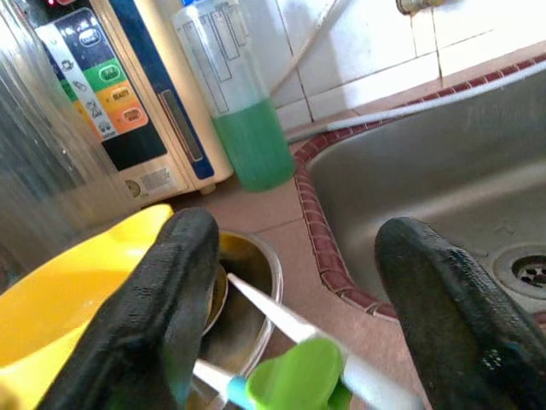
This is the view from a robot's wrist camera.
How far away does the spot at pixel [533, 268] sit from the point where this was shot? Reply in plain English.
Estimated at 35.8 centimetres.
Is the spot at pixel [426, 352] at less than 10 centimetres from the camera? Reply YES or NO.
YES
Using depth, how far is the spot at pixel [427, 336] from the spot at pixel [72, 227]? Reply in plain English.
approx 25.0 centimetres
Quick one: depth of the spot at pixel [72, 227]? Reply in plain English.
Around 24.6 centimetres.
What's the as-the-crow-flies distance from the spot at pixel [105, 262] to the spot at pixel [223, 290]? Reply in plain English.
approx 8.8 centimetres
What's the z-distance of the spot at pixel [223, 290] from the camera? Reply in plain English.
About 19.0 centimetres.
